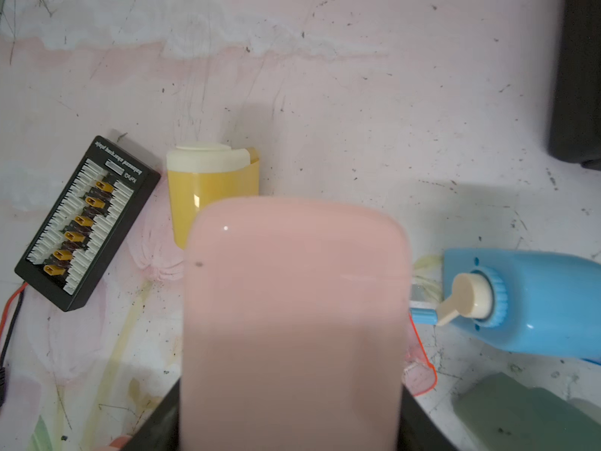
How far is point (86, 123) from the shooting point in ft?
0.820

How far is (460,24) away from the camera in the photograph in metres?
0.243

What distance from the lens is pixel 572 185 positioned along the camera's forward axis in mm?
228

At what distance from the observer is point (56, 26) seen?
26.1 cm

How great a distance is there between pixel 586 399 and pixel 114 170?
43.7 cm

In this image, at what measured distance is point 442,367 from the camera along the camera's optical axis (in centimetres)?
22.0

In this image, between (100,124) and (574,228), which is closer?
(574,228)

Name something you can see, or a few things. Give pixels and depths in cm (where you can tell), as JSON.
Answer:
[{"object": "pink sharpener", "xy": [294, 312]}, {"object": "blue sharpener", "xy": [555, 308], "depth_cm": 14.0}]

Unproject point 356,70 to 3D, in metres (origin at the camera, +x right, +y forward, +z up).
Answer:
(0.053, 0.243, 0.140)

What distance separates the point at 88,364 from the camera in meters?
0.231

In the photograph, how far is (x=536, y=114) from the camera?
0.233 metres

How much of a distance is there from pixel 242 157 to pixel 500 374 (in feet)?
0.835

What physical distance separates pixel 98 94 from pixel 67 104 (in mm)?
36

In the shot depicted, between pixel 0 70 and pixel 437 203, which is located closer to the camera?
pixel 437 203

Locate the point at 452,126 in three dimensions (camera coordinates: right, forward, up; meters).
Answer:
(0.137, 0.236, 0.085)

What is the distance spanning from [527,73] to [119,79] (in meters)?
0.396

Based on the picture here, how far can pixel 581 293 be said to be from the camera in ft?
0.461
